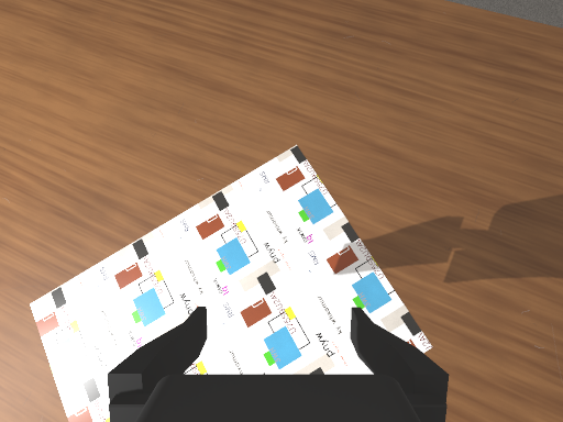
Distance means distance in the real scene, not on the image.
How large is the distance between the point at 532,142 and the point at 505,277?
4.96 inches

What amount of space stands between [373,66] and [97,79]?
301 mm

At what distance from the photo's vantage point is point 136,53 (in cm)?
29.8

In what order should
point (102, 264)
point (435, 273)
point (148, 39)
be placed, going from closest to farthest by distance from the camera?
point (435, 273)
point (102, 264)
point (148, 39)

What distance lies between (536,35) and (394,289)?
0.286 meters

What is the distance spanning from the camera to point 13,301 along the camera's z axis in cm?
25.2

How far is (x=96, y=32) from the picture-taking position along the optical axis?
309 mm

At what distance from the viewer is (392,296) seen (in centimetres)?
22.2

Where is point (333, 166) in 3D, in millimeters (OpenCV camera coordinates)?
(50, -42, 250)

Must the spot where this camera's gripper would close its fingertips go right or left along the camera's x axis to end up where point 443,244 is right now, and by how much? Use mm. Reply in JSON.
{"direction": "right", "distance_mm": 141}

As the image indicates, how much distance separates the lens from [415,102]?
25.5 cm

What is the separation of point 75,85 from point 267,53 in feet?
0.721

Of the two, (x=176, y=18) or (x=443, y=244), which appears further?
(x=176, y=18)

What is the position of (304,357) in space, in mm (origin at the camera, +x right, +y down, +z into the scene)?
(19, 122, 219)

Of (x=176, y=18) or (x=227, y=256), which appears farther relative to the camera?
(x=176, y=18)

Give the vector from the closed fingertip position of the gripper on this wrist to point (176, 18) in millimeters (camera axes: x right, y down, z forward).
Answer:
(-119, -292, 138)

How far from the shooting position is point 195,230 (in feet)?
0.819

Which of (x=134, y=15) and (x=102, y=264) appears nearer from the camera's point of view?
(x=102, y=264)

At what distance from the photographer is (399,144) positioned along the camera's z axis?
0.248 meters

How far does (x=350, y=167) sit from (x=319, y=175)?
3.0cm

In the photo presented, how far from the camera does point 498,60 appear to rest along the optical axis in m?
0.256

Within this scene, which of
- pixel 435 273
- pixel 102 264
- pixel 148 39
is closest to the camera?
pixel 435 273

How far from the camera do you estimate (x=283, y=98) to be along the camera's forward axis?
0.269 meters

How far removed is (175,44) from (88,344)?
0.318m

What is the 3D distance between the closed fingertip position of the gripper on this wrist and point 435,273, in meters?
0.146

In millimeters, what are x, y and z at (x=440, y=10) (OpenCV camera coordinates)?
(165, -208, 273)
